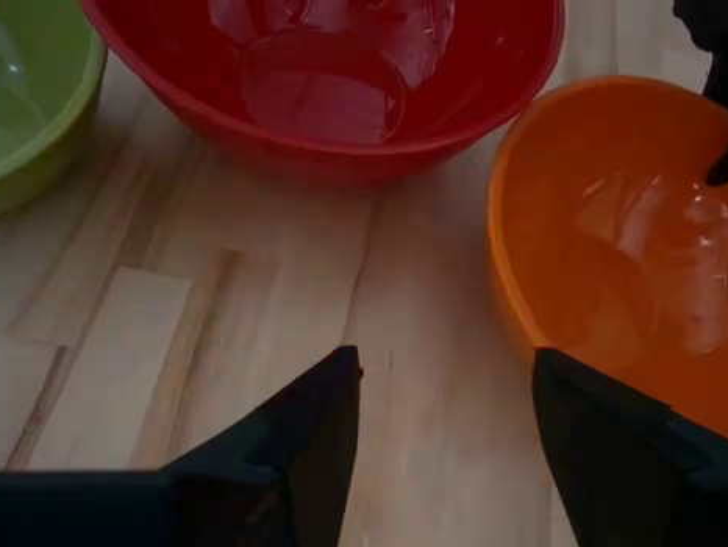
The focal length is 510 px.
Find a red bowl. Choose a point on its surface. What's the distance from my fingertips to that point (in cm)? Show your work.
Where the fingertips would meet: pixel (458, 375), depth: about 11.0 cm
Red bowl: pixel (342, 91), depth: about 35.2 cm
Forward = object depth - fingertip depth = 35.2 - 11.0 = 24.2 cm
Right of the fingertips: about -5.8 cm
Down from the fingertips: about -15.5 cm
Total distance = sqrt(forward^2 + right^2 + down^2) = sqrt(24.2^2 + (-5.8)^2 + (-15.5)^2) = 29.3 cm
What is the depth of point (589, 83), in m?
0.287
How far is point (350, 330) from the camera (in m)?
0.303
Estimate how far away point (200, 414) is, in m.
0.270
